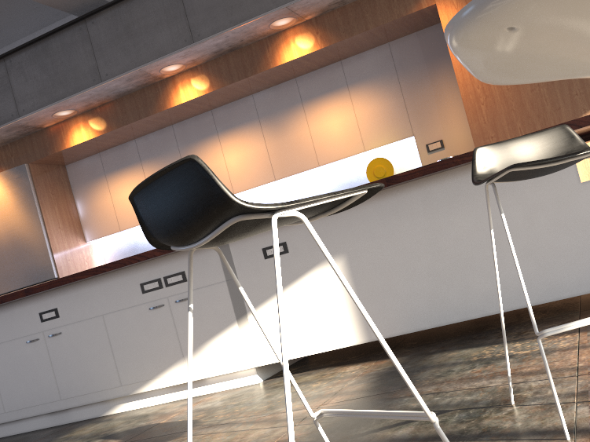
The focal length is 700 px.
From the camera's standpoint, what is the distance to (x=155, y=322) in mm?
4438

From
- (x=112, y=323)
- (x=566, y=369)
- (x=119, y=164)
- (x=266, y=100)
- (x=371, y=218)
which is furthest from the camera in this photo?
(x=119, y=164)

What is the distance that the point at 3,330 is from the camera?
4.93 meters

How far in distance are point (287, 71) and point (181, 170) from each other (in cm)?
555

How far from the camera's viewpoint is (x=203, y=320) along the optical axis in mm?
4306

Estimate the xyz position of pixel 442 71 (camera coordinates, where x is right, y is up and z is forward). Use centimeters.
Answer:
(134, 135, 632)

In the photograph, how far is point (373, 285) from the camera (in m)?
3.87

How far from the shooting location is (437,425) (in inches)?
49.1

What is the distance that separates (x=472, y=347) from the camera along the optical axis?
3433 millimetres

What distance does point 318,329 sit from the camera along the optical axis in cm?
401

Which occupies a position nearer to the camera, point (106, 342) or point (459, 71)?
point (106, 342)

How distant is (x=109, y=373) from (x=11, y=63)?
3706 mm

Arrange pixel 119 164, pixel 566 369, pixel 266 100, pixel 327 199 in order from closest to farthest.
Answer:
pixel 327 199
pixel 566 369
pixel 266 100
pixel 119 164

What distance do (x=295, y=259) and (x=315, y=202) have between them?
2824mm

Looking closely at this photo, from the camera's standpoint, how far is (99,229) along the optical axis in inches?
309

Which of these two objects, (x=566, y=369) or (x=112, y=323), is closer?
(x=566, y=369)

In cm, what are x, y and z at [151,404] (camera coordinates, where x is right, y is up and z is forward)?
(-94, -121, 455)

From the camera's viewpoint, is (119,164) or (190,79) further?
(119,164)

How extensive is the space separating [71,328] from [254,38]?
10.1 feet

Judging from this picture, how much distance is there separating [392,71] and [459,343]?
11.5 ft

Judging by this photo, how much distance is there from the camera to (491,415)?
2.12 metres

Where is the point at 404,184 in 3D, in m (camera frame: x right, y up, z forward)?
(0.60, 0.20, 3.79)

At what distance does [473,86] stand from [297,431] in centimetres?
385
